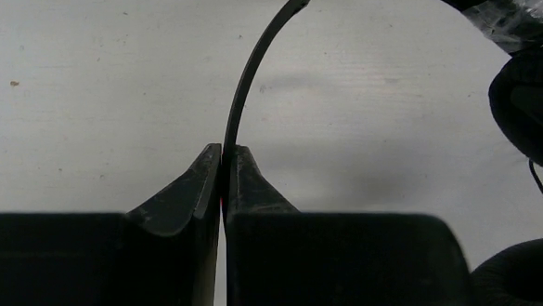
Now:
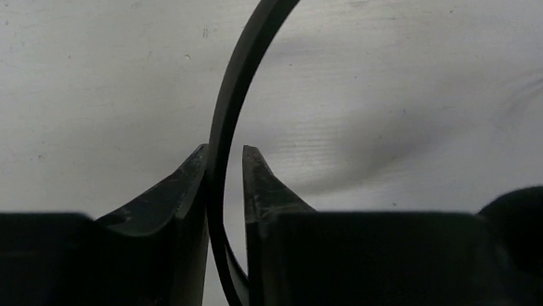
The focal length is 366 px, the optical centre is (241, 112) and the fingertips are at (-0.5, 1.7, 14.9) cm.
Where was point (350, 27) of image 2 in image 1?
[383, 99]
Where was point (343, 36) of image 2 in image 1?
[377, 105]
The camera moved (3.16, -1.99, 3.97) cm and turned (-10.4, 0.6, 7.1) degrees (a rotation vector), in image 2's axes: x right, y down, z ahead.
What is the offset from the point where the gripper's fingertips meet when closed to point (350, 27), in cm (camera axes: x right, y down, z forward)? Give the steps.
In image 1: (383, 99)
Lens distortion: small
With the camera's turn undone = (383, 99) rotated by (10.4, -0.6, -7.1) degrees = (376, 14)
Shift in x = 376 - 350 = 26 px
Pixels from centre = 376 - 241 = 135 px
Depth = (focal length × move right - pixels from centre × move ahead) / shift = (366 × 3.16 - 135 × 3.97) / 26 = (1156.56 - 535.95) / 26 = 620.61 / 26 = 23.9 cm
Right of the camera = (x - centre x) × depth / focal length = (350 - 241) × 23.9 / 366 = 7.1 cm
Down from the camera = (y - centre y) × depth / focal length = (27 - 112) × 23.9 / 366 = -5.6 cm
Offset = (right, down, depth) - fingertips = (7.1, -5.6, 23.9) - (-0.5, 1.7, 14.9) = (7.6, -7.3, 9.0) cm
Between the fingers? no
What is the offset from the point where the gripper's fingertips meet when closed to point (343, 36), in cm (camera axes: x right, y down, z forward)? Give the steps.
In image 1: (377, 105)
Lens distortion: small
With the camera's turn undone = (377, 105) rotated by (10.4, -0.6, -7.1) degrees = (370, 21)
Shift in x = 370 - 343 = 27 px
Pixels from centre = 370 - 241 = 129 px
Depth = (focal length × move right - pixels from centre × move ahead) / shift = (366 × 3.16 - 129 × 3.97) / 27 = (1156.56 - 512.13) / 27 = 644.43 / 27 = 23.9 cm
Right of the camera = (x - centre x) × depth / focal length = (343 - 241) × 23.9 / 366 = 6.7 cm
Down from the camera = (y - centre y) × depth / focal length = (36 - 112) × 23.9 / 366 = -5.0 cm
Offset = (right, down, depth) - fingertips = (6.7, -5.0, 23.9) - (-0.5, 1.7, 14.9) = (7.2, -6.7, 9.0) cm
Between the fingers? no
